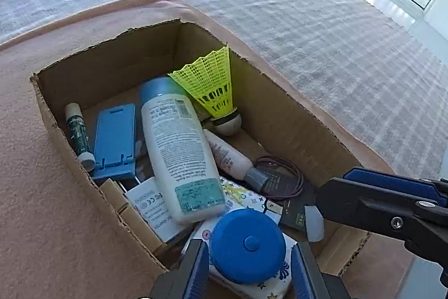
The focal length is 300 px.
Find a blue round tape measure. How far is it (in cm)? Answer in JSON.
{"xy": [246, 242], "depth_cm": 18.4}
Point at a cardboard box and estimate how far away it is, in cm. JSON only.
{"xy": [100, 77], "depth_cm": 24.4}
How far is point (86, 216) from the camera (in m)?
0.21
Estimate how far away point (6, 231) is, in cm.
17.3
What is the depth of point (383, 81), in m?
0.49
